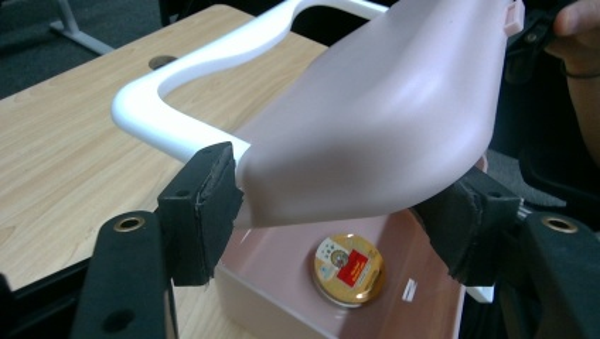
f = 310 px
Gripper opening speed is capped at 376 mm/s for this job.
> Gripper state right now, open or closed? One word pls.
Open
> The surface at (78, 14) and the lid at (375, 119): which one is nearer to the camera? Use a full sentence.
Out of the surface at (78, 14) and the lid at (375, 119), closest to the camera is the lid at (375, 119).
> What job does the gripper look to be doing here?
It seems to be opening or closing the lid of a pink box with a round tin inside.
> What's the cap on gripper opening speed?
The gripper opening speed is capped at 376 mm/s.
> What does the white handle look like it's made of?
Smooth white plastic
> what depth is the tin at (350, 270) at
Use a full sentence.
The tin at (350, 270) has a depth from the camera of 294 mm.
